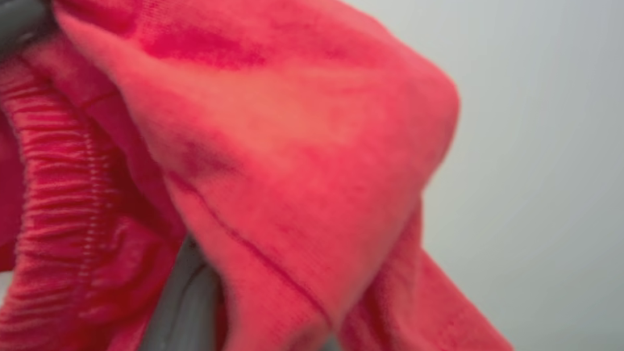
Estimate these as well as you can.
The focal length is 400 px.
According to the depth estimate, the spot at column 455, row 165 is 617 mm from the camera.
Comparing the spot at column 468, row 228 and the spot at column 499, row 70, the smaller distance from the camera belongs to the spot at column 499, row 70.
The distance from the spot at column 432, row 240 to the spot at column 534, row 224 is 140 mm.
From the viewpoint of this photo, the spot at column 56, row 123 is 74 mm away.
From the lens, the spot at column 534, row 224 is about 622 mm away.
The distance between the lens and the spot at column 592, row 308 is 645 mm.
